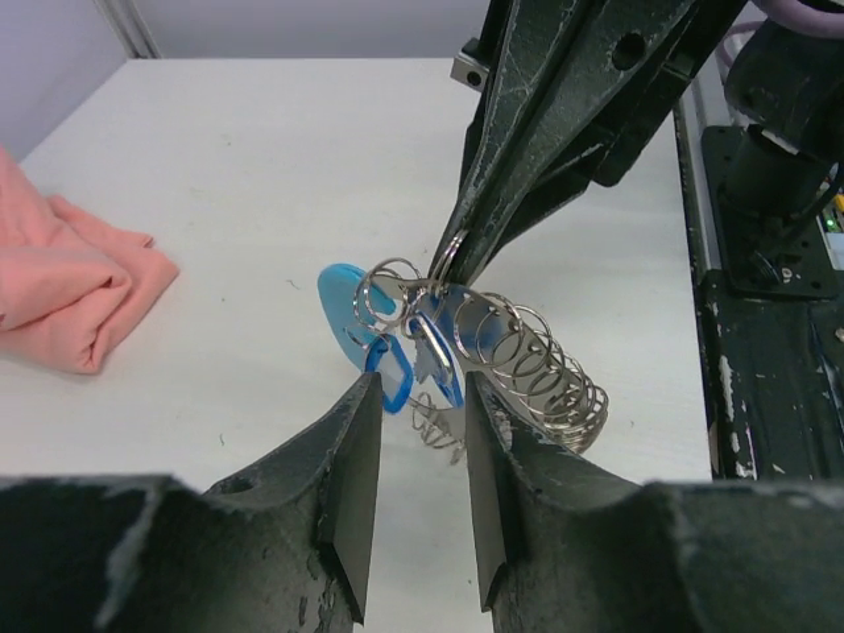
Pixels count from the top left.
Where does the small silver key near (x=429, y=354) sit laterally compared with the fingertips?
2 mm to the right

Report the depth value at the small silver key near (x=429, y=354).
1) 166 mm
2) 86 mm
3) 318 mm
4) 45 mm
1

